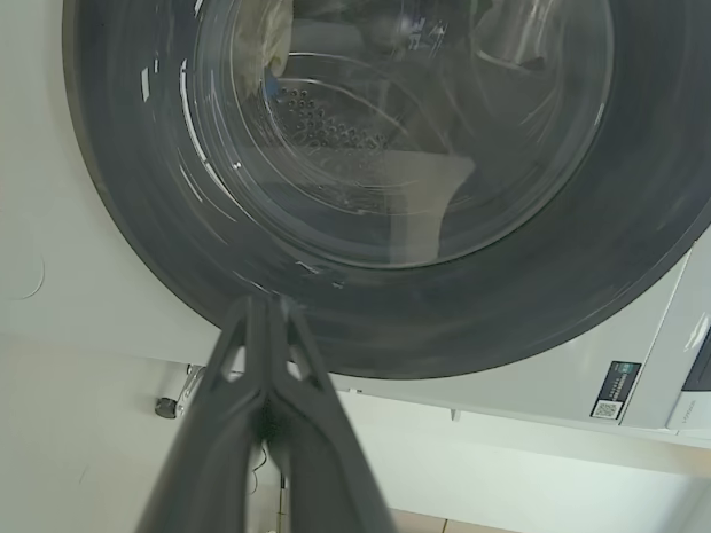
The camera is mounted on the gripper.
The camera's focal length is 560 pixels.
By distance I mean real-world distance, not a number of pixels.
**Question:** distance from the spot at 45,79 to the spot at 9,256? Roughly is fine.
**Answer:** It's about 184 millimetres.

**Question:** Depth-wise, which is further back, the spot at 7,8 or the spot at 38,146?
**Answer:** The spot at 38,146 is further.

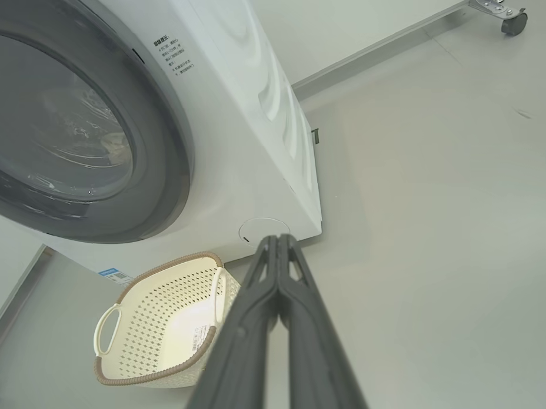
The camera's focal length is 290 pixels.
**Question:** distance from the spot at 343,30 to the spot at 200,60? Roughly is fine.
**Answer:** It's about 724 millimetres.

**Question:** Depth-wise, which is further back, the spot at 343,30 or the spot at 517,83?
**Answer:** The spot at 343,30 is further.

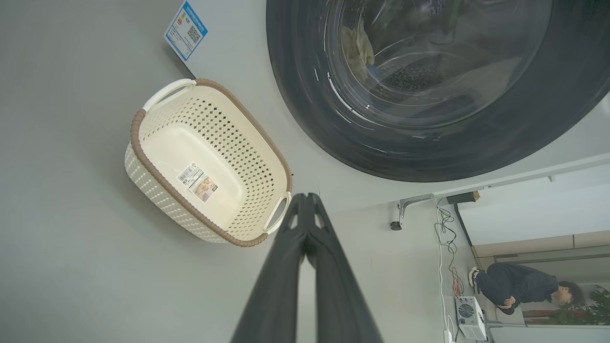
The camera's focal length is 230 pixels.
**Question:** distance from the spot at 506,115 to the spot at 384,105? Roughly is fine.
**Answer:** It's about 186 millimetres.

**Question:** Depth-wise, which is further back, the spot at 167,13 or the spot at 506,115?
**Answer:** The spot at 167,13 is further.

